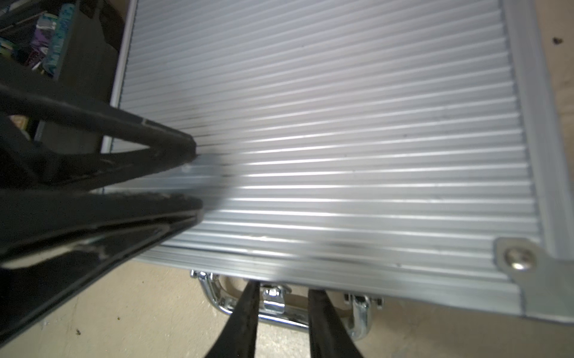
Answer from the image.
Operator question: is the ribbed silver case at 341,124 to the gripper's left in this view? no
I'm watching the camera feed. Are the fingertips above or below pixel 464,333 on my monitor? In the photo, the fingertips are above pixel 464,333.
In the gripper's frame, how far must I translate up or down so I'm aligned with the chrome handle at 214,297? It's 5.8 cm down.
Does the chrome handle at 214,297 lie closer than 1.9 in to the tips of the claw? no
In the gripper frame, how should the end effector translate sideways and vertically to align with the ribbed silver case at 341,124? It's 2.5 cm right and 6.8 cm up.
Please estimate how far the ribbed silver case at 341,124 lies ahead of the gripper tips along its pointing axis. The ribbed silver case at 341,124: 2.7 cm.
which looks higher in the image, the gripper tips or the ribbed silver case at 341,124 In the image, the ribbed silver case at 341,124 appears higher than the gripper tips.
